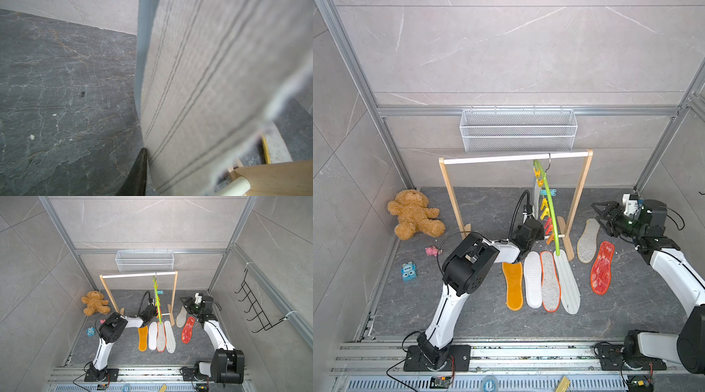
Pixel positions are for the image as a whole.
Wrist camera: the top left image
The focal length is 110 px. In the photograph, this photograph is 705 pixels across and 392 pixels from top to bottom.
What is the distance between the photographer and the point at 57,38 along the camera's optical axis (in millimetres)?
199

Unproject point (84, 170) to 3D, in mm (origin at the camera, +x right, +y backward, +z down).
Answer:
(-75, -114, 75)

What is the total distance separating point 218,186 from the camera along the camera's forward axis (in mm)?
142

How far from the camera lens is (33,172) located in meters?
0.103

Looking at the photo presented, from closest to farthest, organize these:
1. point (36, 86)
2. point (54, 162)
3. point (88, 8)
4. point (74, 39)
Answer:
point (54, 162)
point (36, 86)
point (74, 39)
point (88, 8)

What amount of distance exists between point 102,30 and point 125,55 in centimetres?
8.9

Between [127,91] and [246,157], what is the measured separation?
0.219 m

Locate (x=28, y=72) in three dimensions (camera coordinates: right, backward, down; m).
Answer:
(-0.177, -0.151, -0.028)

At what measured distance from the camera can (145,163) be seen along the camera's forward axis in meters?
0.077

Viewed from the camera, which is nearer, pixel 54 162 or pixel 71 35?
pixel 54 162

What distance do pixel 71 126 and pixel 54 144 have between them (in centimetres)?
2.1

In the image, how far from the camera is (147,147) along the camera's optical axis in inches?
3.54

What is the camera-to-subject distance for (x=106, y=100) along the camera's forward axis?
0.530 ft

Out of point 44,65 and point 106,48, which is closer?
point 44,65

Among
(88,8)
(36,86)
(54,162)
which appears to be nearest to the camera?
(54,162)

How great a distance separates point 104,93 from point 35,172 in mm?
100

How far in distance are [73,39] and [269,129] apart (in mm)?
413

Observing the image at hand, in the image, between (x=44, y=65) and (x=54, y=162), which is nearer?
(x=54, y=162)

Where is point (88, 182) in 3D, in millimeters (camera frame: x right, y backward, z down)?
(-68, -110, 83)

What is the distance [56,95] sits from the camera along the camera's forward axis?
14.6 centimetres

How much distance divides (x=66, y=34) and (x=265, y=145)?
40.9 cm

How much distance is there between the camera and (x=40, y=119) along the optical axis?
127 mm

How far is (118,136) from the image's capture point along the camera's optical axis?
0.141 m
